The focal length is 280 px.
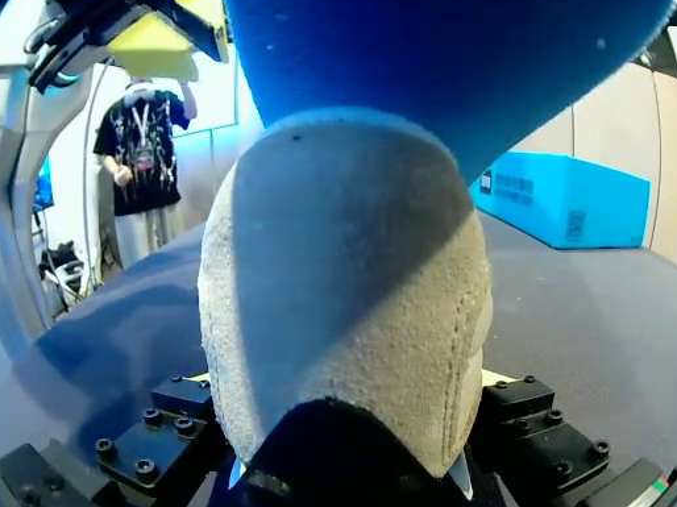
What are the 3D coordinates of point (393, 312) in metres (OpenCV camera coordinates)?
(0.010, 0.011, 0.052)

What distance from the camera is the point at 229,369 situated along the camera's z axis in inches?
2.22

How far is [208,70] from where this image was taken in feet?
4.943

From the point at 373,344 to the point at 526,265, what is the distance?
1.028 feet

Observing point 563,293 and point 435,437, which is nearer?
point 435,437

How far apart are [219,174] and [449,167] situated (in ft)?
6.976

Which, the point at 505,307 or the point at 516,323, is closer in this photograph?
the point at 516,323

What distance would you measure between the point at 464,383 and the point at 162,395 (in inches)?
3.49

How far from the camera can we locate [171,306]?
23.0cm

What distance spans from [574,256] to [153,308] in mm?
526

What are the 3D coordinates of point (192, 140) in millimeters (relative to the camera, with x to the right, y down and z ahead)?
(-1086, -842, 1733)

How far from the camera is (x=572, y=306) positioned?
183 mm

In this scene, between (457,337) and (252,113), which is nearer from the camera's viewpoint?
(457,337)

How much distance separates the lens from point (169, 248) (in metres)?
0.416

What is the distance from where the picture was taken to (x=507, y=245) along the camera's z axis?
0.341 meters

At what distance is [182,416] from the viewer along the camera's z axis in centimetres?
6.5

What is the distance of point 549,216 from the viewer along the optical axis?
33.0cm

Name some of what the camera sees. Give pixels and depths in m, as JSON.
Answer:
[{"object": "grey-heeled shoe", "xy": [349, 310], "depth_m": 0.051}]
